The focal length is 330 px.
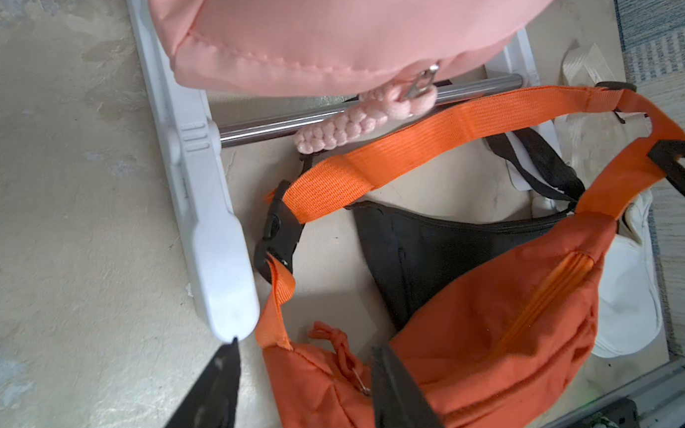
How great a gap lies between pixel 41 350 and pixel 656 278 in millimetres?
899

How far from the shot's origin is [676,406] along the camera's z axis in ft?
2.00

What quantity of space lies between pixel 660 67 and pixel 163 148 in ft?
2.79

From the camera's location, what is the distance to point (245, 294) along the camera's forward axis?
8.09 inches

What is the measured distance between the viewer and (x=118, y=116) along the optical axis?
0.671 ft

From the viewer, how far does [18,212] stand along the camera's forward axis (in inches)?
6.95

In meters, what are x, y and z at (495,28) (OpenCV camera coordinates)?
(0.041, -0.047, 0.090)

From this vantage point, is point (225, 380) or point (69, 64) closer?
point (225, 380)

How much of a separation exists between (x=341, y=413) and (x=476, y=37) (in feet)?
0.66

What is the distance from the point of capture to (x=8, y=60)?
0.567ft

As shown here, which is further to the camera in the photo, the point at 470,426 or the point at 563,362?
the point at 563,362

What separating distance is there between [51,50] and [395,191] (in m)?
0.28

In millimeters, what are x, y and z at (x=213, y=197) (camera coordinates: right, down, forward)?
(-80, -10, 196)

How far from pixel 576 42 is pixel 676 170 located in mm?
354

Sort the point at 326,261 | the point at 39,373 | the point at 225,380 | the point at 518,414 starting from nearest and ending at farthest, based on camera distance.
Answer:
the point at 225,380 < the point at 39,373 < the point at 518,414 < the point at 326,261

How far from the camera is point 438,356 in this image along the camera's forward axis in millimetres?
261

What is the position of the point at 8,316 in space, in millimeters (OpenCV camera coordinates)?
(-188, 54, 175)

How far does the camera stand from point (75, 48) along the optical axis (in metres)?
0.19

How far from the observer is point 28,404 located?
0.591 ft

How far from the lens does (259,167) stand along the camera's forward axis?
255 mm

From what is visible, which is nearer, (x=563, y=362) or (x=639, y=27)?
(x=563, y=362)

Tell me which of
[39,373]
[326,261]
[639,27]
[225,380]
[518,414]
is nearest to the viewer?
[225,380]

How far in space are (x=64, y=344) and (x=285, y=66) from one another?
0.686 feet
